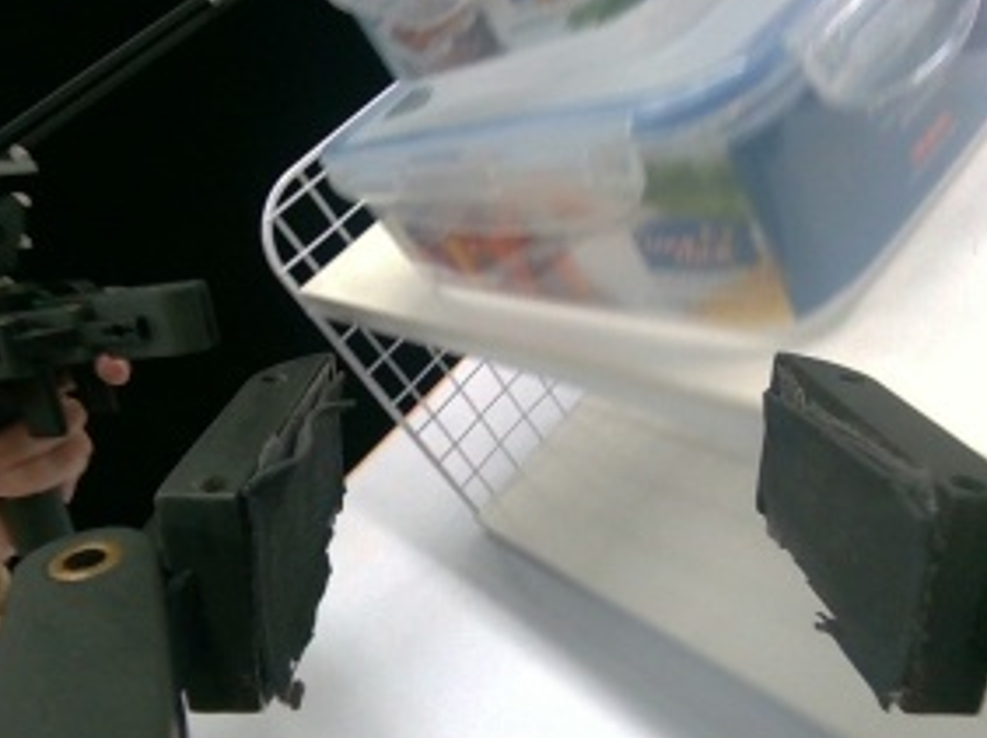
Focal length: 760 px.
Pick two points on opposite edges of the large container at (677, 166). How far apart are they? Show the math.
Actual size ~ 18.7 cm
Edge pixels: (334, 141), (971, 141)
Apparent size = 971 - 334 = 637 px
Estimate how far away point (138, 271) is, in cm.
108.0
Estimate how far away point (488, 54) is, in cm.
20.8
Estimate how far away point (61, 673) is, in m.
0.055
